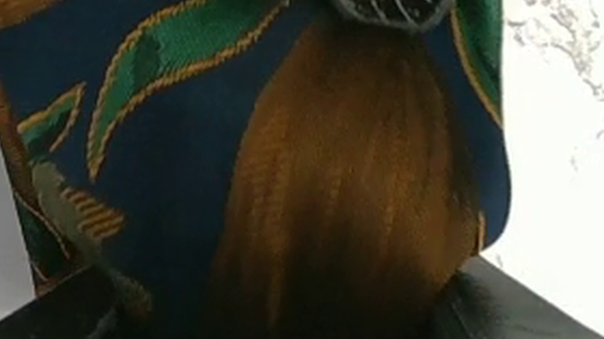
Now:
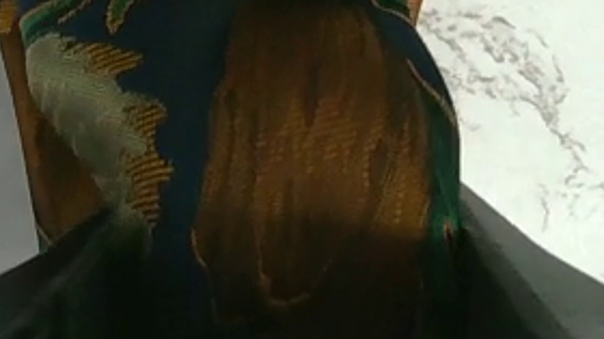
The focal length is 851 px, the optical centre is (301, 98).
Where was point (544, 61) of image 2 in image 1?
[579, 4]
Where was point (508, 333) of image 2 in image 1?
on the gripper
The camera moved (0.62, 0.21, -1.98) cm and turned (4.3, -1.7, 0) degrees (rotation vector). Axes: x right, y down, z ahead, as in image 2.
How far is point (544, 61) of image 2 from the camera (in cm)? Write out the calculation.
Match in image 1: (579, 4)
Lens distortion: small
With the camera's turn undone = (579, 4) rotated by (-4.3, 1.7, 0) degrees = (606, 68)
Shift in x = 606 - 544 = 62 px
Pixels from centre = 606 - 301 = 305 px
Depth = (focal length * move right - pixels from centre * move ahead) / shift = (851 * 0.62 - 305 * (-1.98)) / 62 = (527.62 - (-603.9)) / 62 = 1131.52 / 62 = 18.3 cm
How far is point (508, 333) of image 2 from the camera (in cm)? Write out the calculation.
Match in image 1: it moves with the camera, so can't triangulate
Depth by eye: about 9.8 cm
